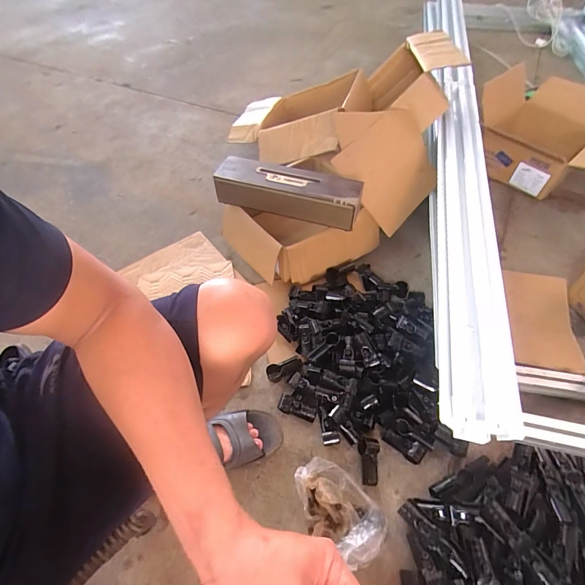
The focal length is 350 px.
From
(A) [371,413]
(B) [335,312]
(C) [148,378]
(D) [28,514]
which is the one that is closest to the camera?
(C) [148,378]

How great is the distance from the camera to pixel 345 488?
66.3 cm

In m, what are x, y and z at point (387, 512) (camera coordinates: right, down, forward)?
(0.175, 0.403, 0.647)

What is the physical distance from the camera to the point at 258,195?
93.4cm

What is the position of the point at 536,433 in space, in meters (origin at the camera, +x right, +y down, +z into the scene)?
(0.416, 0.240, 0.602)

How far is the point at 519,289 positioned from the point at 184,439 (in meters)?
0.98

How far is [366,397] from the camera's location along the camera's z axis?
0.73 metres

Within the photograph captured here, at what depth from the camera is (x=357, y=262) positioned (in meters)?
1.00

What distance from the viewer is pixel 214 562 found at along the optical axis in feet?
0.85

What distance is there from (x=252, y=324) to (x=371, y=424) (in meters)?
0.45

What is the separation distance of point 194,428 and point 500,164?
1358 millimetres

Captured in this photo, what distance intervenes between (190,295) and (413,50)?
1.32 meters

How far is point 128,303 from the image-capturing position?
352 millimetres

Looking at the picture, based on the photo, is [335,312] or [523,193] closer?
[335,312]

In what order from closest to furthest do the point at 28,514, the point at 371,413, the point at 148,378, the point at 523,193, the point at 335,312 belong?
1. the point at 148,378
2. the point at 28,514
3. the point at 371,413
4. the point at 335,312
5. the point at 523,193

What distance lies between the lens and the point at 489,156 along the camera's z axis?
1.26 meters

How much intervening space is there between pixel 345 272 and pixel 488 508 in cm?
57.8

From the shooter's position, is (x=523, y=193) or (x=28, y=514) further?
(x=523, y=193)

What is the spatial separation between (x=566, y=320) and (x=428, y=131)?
67.1cm

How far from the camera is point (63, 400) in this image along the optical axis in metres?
0.41

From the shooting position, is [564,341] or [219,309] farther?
[564,341]

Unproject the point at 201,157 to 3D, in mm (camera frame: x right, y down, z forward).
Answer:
(-366, -543, 1426)

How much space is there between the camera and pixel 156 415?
308mm
